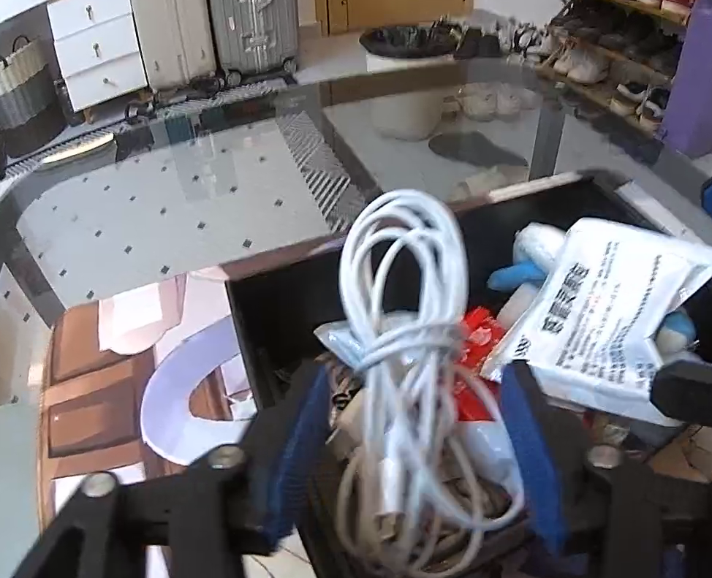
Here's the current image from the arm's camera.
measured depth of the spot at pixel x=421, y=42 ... 118.1 cm
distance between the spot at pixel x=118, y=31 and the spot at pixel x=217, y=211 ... 160.3 cm
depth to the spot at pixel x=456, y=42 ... 105.2 cm
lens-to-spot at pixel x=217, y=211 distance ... 32.4 cm
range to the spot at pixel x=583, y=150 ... 35.8 cm
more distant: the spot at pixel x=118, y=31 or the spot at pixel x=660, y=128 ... the spot at pixel x=118, y=31
